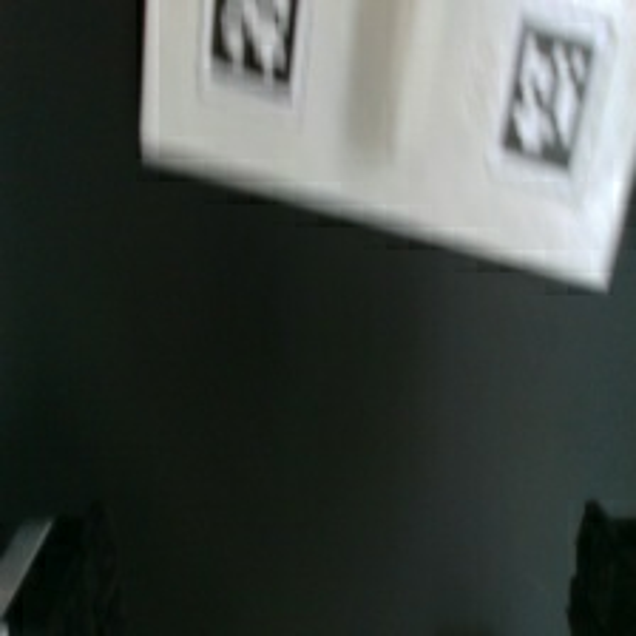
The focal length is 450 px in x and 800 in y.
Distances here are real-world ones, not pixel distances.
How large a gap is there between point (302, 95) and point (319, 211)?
20 millimetres

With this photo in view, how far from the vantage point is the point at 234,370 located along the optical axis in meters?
0.140

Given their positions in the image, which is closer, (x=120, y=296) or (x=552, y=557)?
(x=120, y=296)

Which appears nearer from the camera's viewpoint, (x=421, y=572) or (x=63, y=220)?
(x=63, y=220)

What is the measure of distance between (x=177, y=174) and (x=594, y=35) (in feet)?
0.375

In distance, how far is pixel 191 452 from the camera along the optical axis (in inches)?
5.69

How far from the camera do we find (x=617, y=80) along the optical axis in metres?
0.119

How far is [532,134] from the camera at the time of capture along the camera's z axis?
0.121 m

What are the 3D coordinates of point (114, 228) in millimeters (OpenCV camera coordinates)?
(-60, -14, 131)

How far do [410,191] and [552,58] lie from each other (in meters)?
0.041

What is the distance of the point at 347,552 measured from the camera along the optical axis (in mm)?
153

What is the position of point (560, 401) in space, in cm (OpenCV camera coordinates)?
(7.7, 1.6, 14.5)

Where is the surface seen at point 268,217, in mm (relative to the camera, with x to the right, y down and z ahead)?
(-16, -16, 132)

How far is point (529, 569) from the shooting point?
0.156 metres

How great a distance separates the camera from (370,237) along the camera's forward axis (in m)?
0.133

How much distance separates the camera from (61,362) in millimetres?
138

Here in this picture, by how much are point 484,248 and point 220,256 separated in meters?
0.078

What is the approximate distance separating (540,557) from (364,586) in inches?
2.40

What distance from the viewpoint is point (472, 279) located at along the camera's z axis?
0.450ft

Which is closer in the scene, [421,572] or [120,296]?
[120,296]

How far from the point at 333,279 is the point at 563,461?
3.33 inches
